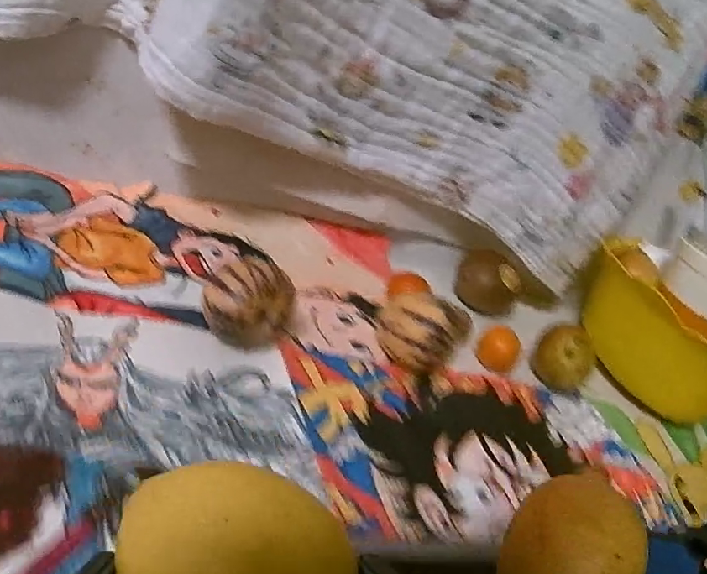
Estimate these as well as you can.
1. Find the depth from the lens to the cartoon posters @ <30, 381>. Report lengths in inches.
9.7
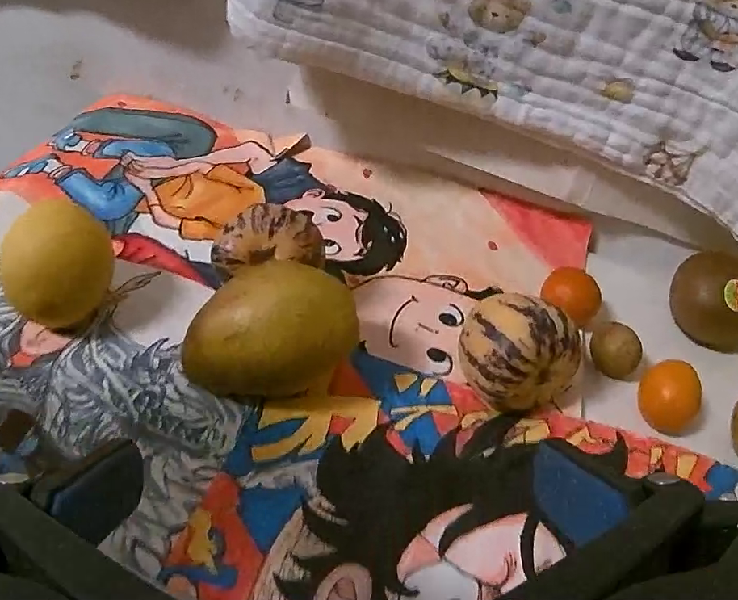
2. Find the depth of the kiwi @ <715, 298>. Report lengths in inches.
12.2
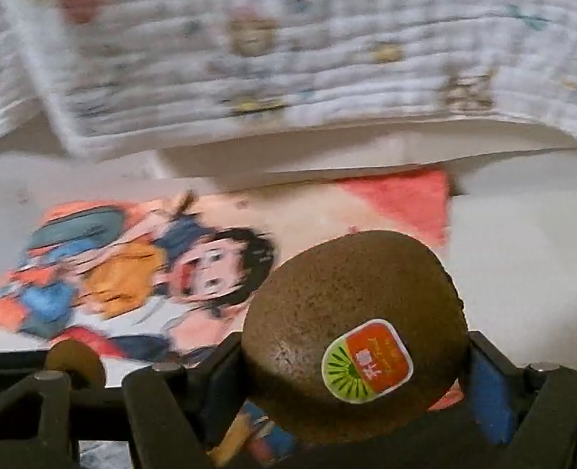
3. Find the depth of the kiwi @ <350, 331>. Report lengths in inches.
4.6
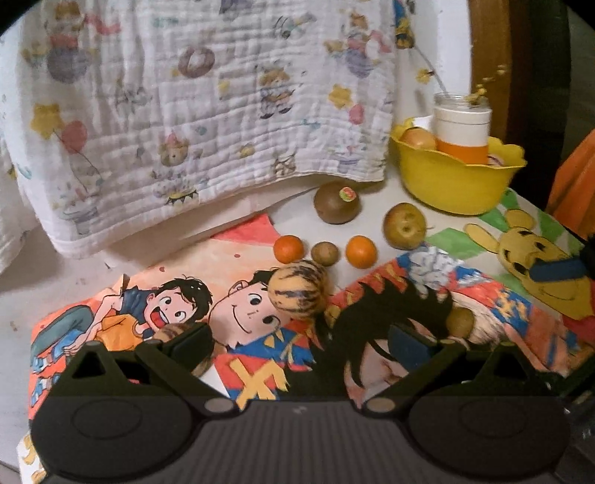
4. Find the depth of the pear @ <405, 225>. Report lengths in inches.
11.0
